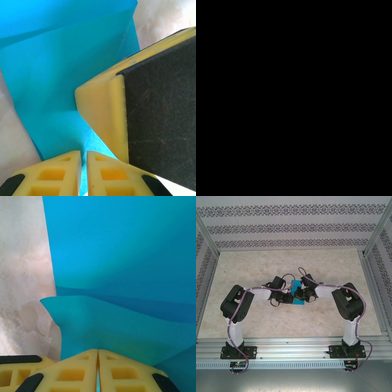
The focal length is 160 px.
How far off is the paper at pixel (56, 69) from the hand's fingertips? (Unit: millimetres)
That's about 53 millimetres.
